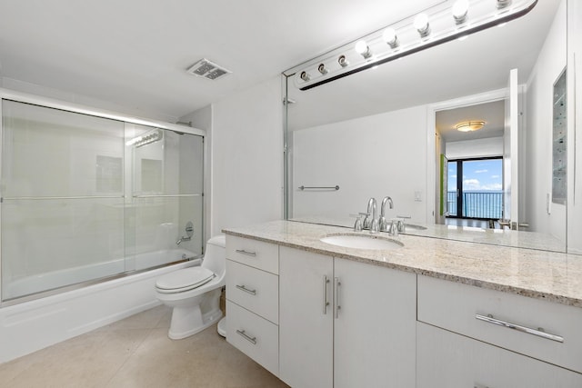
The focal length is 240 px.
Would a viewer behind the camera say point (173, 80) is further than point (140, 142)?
No

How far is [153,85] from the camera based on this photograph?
2244mm

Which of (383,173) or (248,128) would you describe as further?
(248,128)

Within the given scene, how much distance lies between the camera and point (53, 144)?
2.26m

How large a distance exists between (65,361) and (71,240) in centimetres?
126

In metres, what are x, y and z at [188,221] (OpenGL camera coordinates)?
(-1.26, -0.34, -2.98)

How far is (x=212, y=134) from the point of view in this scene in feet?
9.01

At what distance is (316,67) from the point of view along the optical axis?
1819mm

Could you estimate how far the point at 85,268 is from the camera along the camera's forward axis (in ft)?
7.86

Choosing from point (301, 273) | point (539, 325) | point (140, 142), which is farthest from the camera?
point (140, 142)

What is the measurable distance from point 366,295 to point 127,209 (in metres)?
2.67

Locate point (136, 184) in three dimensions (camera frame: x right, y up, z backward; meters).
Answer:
(-1.70, 0.11, -2.65)

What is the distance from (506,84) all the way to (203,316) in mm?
2570

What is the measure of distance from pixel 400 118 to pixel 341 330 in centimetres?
119

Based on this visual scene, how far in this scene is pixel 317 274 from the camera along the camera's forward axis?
111cm

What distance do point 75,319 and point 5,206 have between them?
105 cm

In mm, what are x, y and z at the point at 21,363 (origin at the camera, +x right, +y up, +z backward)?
(-1755, -1107, -1570)

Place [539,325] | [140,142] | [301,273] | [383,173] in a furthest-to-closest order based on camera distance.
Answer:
[140,142] → [383,173] → [301,273] → [539,325]

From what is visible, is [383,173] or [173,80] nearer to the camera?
[383,173]

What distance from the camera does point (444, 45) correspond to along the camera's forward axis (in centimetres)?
133

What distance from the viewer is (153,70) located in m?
1.97

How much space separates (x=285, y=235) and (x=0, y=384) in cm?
187

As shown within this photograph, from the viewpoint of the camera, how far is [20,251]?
2.10 metres
